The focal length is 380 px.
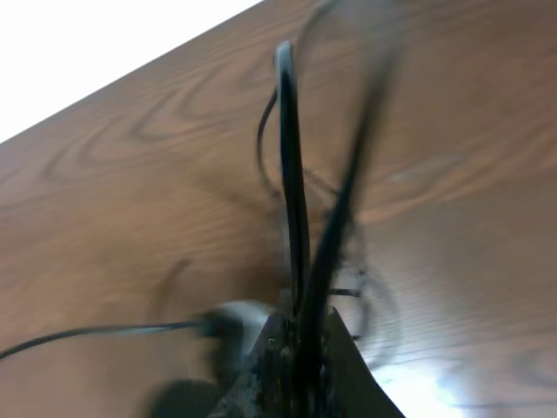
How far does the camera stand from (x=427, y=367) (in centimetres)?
42.7

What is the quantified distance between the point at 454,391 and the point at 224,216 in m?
0.36

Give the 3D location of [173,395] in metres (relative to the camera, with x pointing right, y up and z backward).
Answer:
(-0.077, -0.138, -0.281)

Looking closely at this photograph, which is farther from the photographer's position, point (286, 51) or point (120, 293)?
point (120, 293)

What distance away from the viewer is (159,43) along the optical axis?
1.868ft

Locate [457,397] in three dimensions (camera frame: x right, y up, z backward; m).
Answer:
(0.202, -0.213, -0.414)

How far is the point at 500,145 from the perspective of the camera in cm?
41.5

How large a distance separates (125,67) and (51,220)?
0.29 metres

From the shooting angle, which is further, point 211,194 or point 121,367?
point 121,367

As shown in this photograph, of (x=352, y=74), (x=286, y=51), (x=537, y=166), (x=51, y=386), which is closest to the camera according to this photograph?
(x=537, y=166)

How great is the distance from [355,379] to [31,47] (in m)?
0.62

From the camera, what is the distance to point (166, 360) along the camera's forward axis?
55.5cm

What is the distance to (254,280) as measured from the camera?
1.684 feet

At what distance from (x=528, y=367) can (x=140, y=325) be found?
0.51 metres

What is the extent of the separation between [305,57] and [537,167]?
1.034 feet

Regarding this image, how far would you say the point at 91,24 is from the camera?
0.50 metres

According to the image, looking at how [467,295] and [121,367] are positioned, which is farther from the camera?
[121,367]

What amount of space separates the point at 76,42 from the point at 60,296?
0.40m

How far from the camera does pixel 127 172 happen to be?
23.82 inches

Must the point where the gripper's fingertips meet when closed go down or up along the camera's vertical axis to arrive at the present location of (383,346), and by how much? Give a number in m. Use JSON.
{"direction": "down", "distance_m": 0.131}

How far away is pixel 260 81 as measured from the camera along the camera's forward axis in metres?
0.53

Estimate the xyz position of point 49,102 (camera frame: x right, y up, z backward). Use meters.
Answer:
(-0.382, 0.178, -0.641)

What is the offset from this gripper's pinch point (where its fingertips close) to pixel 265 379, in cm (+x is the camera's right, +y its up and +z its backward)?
(-0.6, 0.7, 3.3)

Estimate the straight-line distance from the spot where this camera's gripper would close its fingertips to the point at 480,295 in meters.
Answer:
0.39

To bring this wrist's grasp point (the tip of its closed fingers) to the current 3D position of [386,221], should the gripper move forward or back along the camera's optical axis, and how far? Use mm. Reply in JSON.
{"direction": "forward", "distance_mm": 360}

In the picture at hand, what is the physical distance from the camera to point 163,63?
0.59m

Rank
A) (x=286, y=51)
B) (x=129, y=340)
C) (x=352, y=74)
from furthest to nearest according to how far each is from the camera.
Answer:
1. (x=129, y=340)
2. (x=286, y=51)
3. (x=352, y=74)
